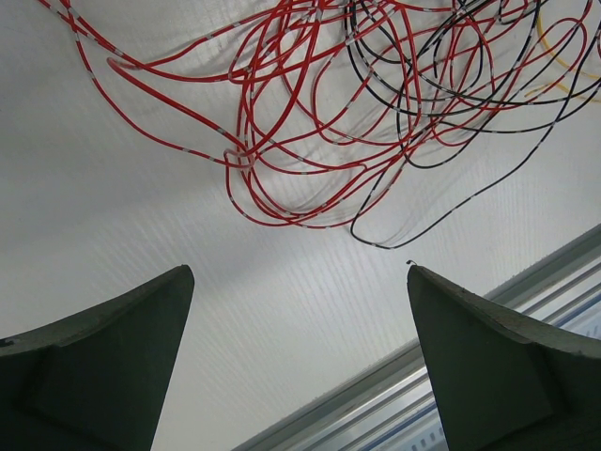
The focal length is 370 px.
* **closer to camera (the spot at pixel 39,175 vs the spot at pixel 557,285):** The spot at pixel 39,175.
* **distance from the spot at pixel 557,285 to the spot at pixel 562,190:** 10.5 cm.
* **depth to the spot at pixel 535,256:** 30.9 cm.
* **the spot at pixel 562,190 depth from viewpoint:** 28.2 cm.
